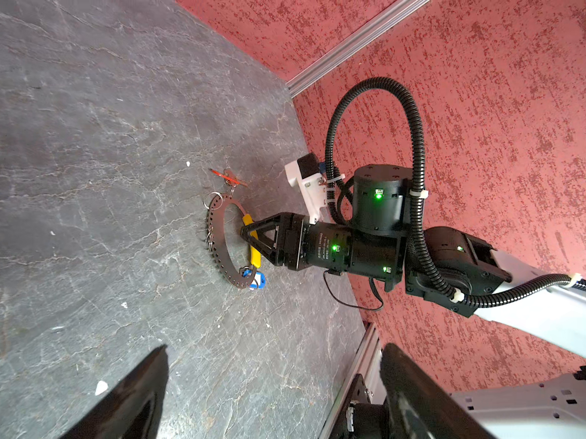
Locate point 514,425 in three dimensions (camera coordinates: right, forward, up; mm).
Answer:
(266, 322, -233)

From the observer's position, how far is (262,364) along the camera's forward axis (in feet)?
1.11

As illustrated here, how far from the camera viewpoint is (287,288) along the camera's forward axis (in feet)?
1.44

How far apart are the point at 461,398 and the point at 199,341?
0.38 metres

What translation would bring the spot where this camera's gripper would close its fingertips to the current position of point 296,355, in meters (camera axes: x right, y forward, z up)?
(0.012, 0.312, -0.157)

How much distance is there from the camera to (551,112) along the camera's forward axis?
553 mm

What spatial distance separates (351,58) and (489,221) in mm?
538

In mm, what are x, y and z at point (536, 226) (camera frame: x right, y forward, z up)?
(527, 580, -13)

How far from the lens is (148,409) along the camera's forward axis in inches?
3.06

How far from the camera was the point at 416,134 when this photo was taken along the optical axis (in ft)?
0.75

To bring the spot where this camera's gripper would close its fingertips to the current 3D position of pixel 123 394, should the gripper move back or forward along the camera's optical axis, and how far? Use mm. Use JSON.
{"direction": "back", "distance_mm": 27}

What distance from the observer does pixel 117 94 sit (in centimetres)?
26.5

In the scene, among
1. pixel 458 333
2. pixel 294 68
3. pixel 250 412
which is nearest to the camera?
pixel 250 412

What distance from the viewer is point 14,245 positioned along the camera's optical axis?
0.16 meters

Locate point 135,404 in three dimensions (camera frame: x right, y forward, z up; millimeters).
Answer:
(-47, 70, -51)

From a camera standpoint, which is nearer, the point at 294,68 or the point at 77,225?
the point at 77,225

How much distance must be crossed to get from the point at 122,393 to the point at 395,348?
0.291ft

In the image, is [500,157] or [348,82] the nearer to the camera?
[500,157]

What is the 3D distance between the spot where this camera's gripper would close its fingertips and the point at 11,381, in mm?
189

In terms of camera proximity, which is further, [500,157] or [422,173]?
[500,157]

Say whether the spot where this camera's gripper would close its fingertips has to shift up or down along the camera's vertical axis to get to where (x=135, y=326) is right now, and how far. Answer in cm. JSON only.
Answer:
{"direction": "down", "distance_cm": 4.1}

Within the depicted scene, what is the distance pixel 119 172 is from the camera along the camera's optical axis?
24.3cm

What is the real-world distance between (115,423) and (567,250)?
2.605ft

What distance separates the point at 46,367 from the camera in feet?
0.53

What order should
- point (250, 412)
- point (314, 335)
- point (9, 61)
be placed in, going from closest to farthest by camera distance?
point (9, 61) → point (250, 412) → point (314, 335)

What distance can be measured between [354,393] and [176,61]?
2.116 ft

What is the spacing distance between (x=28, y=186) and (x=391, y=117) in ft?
2.41
